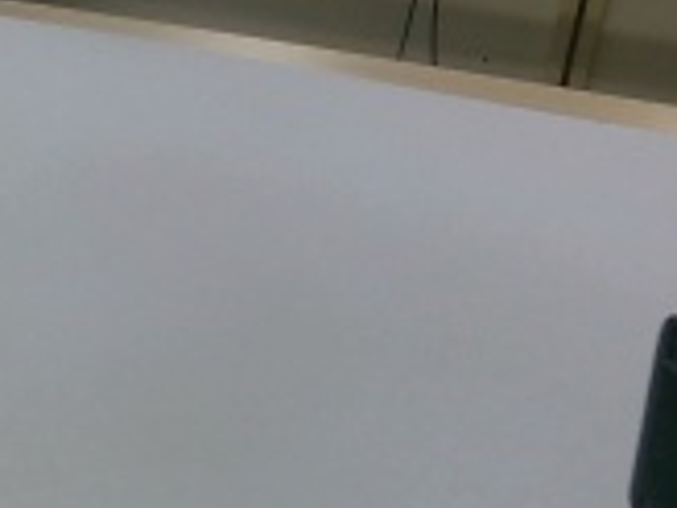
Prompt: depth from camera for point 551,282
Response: 29.5 cm.

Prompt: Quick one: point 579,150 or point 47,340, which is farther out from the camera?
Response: Point 579,150.

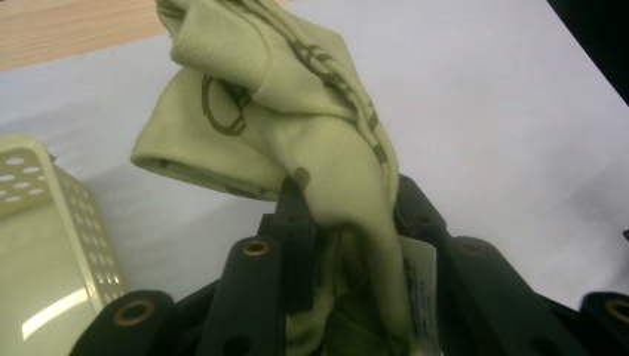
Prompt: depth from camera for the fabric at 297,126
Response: 9.1 cm.

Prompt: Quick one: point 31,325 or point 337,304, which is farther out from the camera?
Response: Point 31,325.

